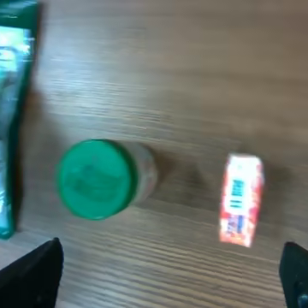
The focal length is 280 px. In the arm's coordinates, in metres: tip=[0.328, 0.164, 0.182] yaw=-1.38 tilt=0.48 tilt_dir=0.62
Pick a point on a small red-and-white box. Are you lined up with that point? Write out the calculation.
Small red-and-white box: at (243, 198)
Going straight down, the gripper lands at: (212, 188)
Offset right in the picture ≈ 0.029 m
Offset up in the picture ≈ -0.002 m
Picture right, in the arm's axes = (cos(yaw), sin(yaw)) = (cos(-1.38), sin(-1.38)) = (0.190, -0.982)
Picture up, in the arm's axes = (-sin(yaw), cos(yaw)) = (0.982, 0.190)
Move = offset right · picture right + offset up · picture up = 0.029 · (0.190, -0.982) + (-0.002) · (0.982, 0.190) = (0.004, -0.029) m
New position = tip + move = (0.328, 0.164) + (0.004, -0.029) = (0.332, 0.135) m
Distance to move = √(0.004² + (-0.029)²) = 0.029 m
Lined up (within 0.02 m)? 0.029 ≥ 0.02, so no
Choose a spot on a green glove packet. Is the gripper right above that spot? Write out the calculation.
Green glove packet: at (4, 102)
Going straight down, the gripper lands at: (212, 188)
Offset right in the picture ≈ -0.238 m
Offset up in the picture ≈ 0.095 m
Picture right, in the arm's axes = (cos(yaw), sin(yaw)) = (cos(-1.38), sin(-1.38)) = (0.190, -0.982)
Picture up, in the arm's axes = (-sin(yaw), cos(yaw)) = (0.982, 0.190)
Move = offset right · picture right + offset up · picture up = -0.238 · (0.190, -0.982) + 0.095 · (0.982, 0.190) = (0.048, 0.252) m
New position = tip + move = (0.328, 0.164) + (0.048, 0.252) = (0.376, 0.416) m
Distance to move = √(0.048² + 0.252²) = 0.257 m
Lined up (within 0.02 m)? 0.257 ≥ 0.02, so no
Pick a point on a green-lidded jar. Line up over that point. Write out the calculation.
Green-lidded jar: at (98, 178)
Going straight down, the gripper lands at: (212, 188)
Offset right in the picture ≈ -0.084 m
Offset up in the picture ≈ 0.015 m
Picture right, in the arm's axes = (cos(yaw), sin(yaw)) = (cos(-1.38), sin(-1.38)) = (0.190, -0.982)
Picture up, in the arm's axes = (-sin(yaw), cos(yaw)) = (0.982, 0.190)
Move = offset right · picture right + offset up · picture up = -0.084 · (0.190, -0.982) + 0.015 · (0.982, 0.190) = (-0.001, 0.085) m
New position = tip + move = (0.328, 0.164) + (-0.001, 0.085) = (0.327, 0.249) m
Distance to move = √((-0.001)² + 0.085²) = 0.085 m
Lined up already (within 0.02 m)? 0.085 ≥ 0.02, so no
